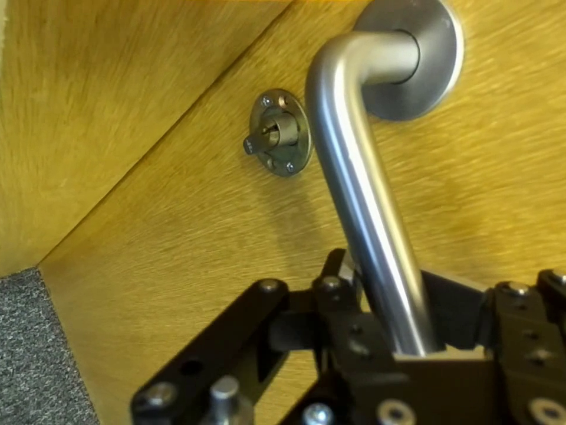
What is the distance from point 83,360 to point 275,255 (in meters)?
0.78

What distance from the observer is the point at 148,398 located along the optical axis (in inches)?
3.22

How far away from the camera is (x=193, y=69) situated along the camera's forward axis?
0.22m

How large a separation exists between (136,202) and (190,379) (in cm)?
33.7

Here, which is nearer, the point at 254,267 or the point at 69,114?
the point at 69,114

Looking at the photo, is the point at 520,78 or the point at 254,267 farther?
the point at 254,267

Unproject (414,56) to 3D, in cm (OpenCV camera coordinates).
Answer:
(4.9, -5.7, 14.9)

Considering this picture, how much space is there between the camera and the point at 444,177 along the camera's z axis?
6.37 inches

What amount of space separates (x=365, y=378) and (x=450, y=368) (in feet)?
0.07

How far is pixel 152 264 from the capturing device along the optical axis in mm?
417

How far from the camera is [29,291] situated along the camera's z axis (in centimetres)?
91.4

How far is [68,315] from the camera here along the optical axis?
0.84m

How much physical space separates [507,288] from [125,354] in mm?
589

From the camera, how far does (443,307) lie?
12.9 centimetres

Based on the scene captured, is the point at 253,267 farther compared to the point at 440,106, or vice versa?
the point at 253,267

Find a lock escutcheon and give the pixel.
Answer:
(295, 156)

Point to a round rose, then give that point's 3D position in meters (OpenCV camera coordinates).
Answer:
(434,77), at (0.056, -0.050, 0.149)

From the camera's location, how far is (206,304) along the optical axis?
0.35 m

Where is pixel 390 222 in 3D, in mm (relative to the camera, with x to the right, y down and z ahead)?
(32, 3, 121)
